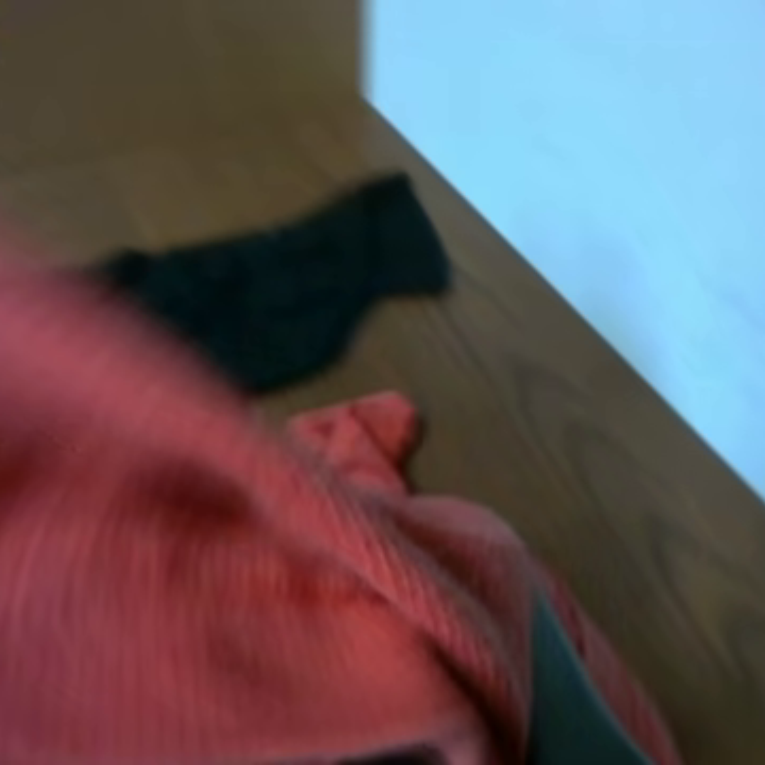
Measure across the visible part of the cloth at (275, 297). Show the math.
True size ≈ 29.3 cm
Opposite edges: (171, 328), (443, 250)
Size in pixels = √((443 - 171)² + (328 - 250)²) = 283 px
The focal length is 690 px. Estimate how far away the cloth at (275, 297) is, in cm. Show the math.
Depth = focal length × true size / size in pixels = 690 × 29.3 / 283 = 71.4 cm
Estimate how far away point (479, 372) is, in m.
0.665
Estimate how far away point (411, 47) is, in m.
0.831
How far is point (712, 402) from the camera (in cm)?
61.9
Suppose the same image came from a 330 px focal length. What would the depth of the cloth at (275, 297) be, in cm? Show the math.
Depth = focal length × true size / size in pixels = 330 × 29.3 / 283 = 34.2 cm
